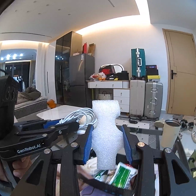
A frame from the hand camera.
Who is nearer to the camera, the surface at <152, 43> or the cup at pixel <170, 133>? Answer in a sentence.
Measured from the camera, the closer of the surface at <152, 43> and the cup at pixel <170, 133> is the cup at pixel <170, 133>.
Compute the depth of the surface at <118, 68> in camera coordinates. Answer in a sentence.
Relative to the camera, the surface at <118, 68> sits at a depth of 2.14 m.
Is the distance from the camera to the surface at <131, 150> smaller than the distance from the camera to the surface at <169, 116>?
Yes
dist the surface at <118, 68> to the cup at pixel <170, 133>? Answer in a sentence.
Taking depth into account, the surface at <118, 68> and the cup at pixel <170, 133> are 2.07 m apart.
